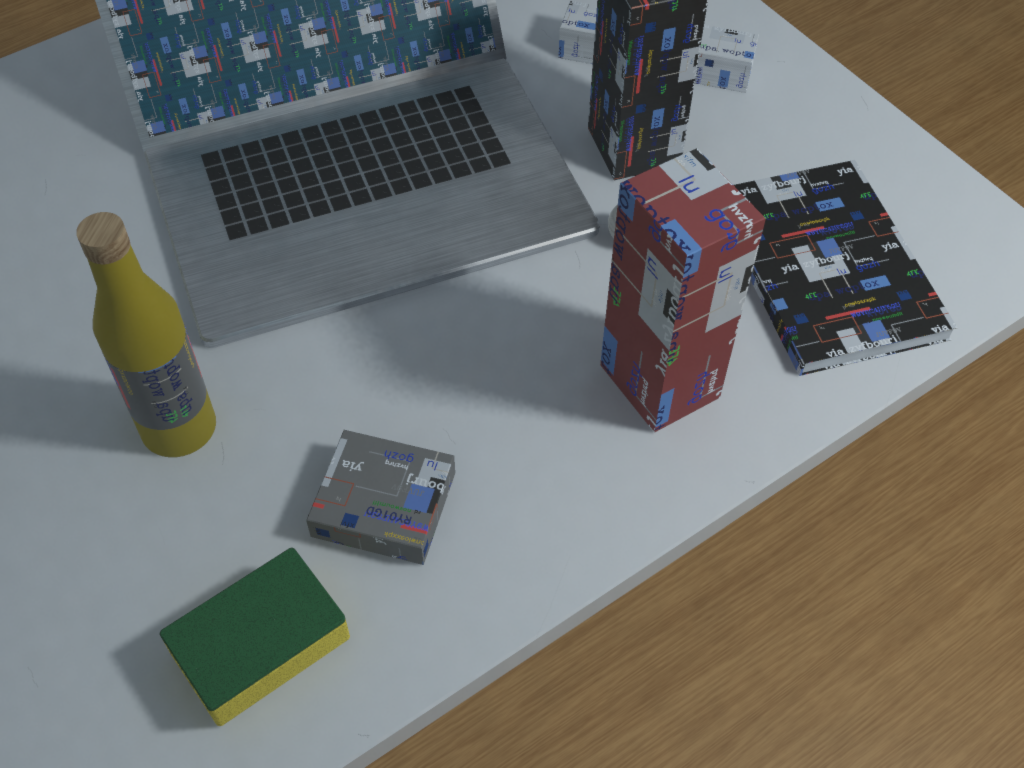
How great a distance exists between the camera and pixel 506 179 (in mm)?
1121

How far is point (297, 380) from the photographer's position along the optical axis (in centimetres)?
100.7

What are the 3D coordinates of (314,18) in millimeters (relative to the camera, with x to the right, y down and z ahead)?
(-183, -339, 1146)

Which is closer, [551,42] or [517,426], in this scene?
[517,426]

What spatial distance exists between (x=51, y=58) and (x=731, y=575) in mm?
994

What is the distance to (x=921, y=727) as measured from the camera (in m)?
1.463

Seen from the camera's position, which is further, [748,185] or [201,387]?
[748,185]

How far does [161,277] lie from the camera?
1.069 m

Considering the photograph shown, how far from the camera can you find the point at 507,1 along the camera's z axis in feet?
4.210

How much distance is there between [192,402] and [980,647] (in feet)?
3.469

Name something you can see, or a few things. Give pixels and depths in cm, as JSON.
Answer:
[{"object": "box", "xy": [382, 496], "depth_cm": 91.4}]

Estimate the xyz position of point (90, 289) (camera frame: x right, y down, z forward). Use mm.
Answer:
(-362, -81, 1061)

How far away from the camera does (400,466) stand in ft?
3.047

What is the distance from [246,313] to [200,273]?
6.2 cm

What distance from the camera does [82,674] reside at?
863mm

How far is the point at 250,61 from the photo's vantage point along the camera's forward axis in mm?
1142

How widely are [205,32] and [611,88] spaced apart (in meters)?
0.373

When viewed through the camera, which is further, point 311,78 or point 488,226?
point 311,78
